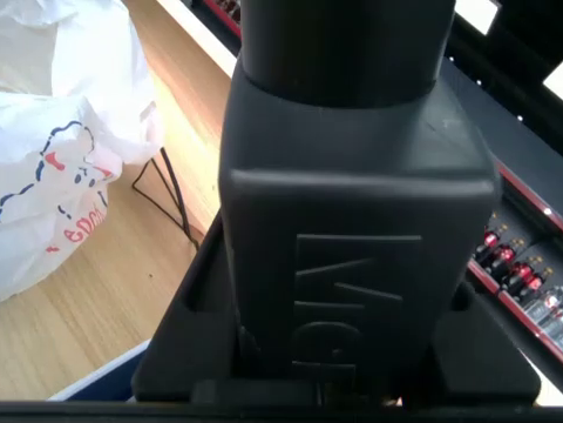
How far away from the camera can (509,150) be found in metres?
1.692

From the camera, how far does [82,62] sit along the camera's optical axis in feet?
0.919

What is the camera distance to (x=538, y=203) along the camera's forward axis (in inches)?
58.90

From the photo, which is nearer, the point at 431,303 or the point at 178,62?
the point at 431,303

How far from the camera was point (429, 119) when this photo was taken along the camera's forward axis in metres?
0.056

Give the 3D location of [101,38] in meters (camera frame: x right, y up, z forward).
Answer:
(-0.131, 0.126, 0.279)

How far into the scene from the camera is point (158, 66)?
529mm

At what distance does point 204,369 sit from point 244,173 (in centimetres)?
3.8

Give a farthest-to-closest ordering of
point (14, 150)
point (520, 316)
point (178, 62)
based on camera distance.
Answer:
point (520, 316) > point (178, 62) > point (14, 150)

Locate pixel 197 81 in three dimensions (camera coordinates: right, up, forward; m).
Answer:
(-0.111, 0.172, 0.507)

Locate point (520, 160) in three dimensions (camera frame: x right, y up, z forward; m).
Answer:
(1.060, 0.227, 1.674)

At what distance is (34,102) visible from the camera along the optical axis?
177mm

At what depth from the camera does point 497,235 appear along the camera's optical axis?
1.602 meters

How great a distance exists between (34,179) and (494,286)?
1.709 metres

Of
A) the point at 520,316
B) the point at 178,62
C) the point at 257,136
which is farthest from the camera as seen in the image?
the point at 520,316

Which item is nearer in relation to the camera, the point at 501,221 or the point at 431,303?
the point at 431,303

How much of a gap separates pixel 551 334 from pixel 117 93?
1.781 m

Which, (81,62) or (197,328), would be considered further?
(81,62)

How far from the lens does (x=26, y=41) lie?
288 mm

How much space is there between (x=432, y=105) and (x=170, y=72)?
0.526m

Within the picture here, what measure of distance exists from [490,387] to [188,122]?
19.40 inches

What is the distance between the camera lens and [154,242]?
36.6 cm

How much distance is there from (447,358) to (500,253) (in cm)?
175.1
